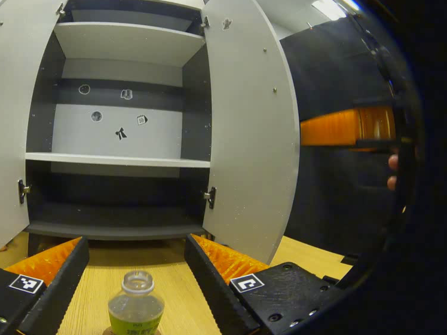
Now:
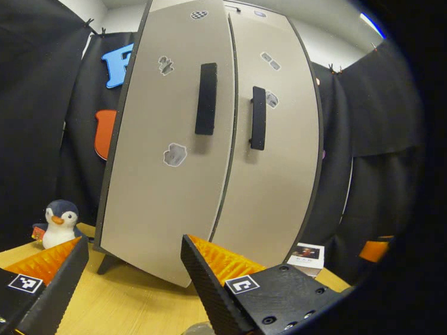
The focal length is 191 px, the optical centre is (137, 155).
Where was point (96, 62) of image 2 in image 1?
hidden
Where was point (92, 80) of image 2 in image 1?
hidden
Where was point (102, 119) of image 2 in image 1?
hidden
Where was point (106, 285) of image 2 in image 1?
hidden
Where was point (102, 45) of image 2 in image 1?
hidden
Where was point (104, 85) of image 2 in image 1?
hidden
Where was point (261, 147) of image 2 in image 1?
moved
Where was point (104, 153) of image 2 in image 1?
hidden
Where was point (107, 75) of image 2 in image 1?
hidden
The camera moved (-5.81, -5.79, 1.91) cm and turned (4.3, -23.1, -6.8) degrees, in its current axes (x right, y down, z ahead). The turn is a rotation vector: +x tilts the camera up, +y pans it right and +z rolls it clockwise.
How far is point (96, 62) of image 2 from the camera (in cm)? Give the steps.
Match in image 1: hidden, so can't triangulate
Depth ≈ 106.4 cm
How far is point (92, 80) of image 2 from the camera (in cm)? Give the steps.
Match in image 1: hidden, so can't triangulate
Depth ≈ 104.0 cm
